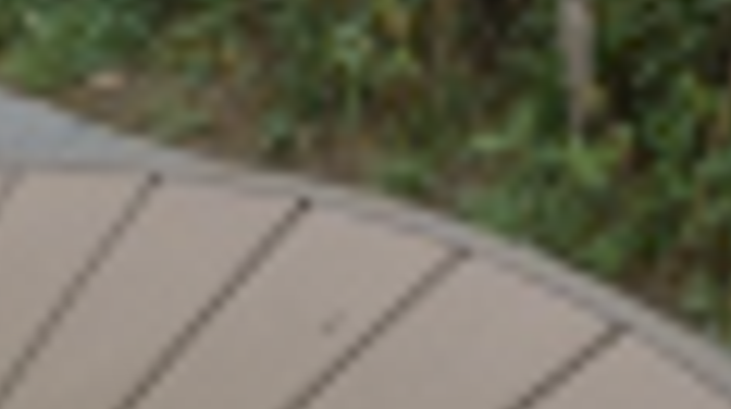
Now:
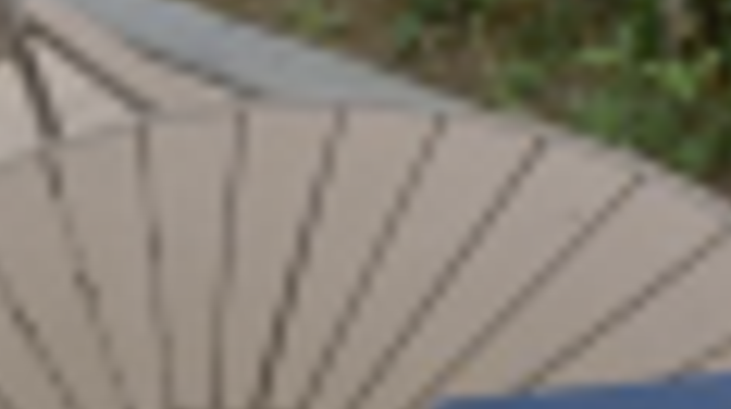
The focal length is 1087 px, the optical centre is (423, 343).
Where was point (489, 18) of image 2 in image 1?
[369, 107]
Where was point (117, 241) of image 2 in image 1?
out of view
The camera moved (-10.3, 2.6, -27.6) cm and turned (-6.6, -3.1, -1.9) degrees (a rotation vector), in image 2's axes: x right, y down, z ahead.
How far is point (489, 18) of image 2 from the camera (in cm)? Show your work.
Match in image 1: (369, 107)
Lens distortion: too large to triangulate
Depth ≈ 189.9 cm
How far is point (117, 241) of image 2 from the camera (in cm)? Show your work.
Match in image 1: out of view, so can't triangulate
Depth ≈ 66.1 cm
